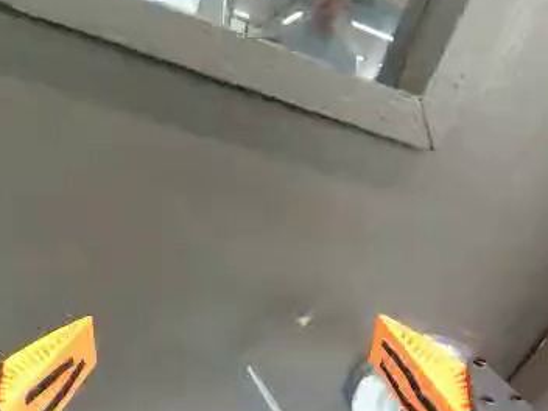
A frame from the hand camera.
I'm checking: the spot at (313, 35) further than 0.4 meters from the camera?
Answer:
no
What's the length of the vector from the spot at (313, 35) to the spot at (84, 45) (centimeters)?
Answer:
10.3 centimeters
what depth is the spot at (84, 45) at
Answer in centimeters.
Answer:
16.1 centimeters
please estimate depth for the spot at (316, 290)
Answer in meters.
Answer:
0.219 meters
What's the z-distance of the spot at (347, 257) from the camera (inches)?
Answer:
8.5 inches
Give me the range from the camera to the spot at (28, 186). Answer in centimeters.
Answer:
17.3 centimeters
